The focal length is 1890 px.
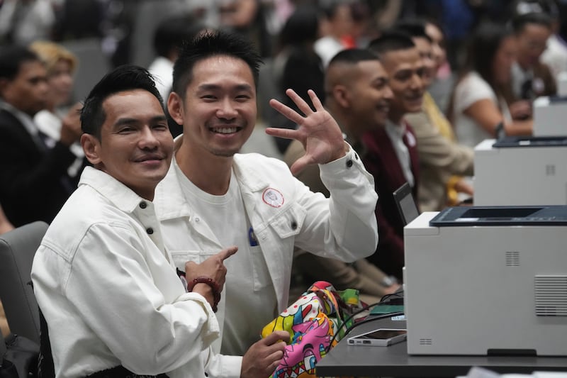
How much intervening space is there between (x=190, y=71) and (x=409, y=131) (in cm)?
368

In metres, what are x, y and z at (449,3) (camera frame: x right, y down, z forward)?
(1.80, -2.01, 20.41)

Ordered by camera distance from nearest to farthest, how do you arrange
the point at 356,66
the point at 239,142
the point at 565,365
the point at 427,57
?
the point at 565,365, the point at 239,142, the point at 356,66, the point at 427,57

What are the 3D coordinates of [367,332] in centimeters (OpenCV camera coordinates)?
(23, 39, 510)

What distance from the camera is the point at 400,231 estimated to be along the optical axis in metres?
8.22

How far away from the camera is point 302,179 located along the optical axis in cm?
710

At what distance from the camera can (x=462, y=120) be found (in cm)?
1245

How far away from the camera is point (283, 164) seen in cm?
639

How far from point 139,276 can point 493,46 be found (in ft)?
28.6

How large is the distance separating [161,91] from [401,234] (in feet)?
9.22

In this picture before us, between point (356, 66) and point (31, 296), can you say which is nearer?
point (31, 296)

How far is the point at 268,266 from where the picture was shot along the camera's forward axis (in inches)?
233

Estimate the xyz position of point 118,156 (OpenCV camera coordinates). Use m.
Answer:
(-0.43, -0.09, 4.93)

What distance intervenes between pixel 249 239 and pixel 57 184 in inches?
125

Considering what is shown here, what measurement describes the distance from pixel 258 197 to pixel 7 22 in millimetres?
15934

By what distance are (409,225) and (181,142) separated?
1.64 m

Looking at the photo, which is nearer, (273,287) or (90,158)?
(90,158)

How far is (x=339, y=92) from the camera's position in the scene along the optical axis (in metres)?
8.37

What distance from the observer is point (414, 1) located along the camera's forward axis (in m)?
21.3

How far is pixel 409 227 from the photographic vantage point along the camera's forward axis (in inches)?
182

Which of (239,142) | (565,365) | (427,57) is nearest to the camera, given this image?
(565,365)

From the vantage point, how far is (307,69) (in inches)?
517

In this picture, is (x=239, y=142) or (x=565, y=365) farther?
(x=239, y=142)
